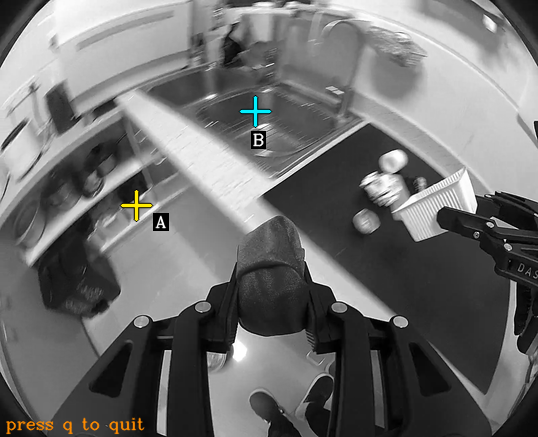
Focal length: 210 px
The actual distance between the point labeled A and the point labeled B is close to 895 millimetres.
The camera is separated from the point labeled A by 1042 millimetres.
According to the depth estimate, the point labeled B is 623 millimetres from the camera.
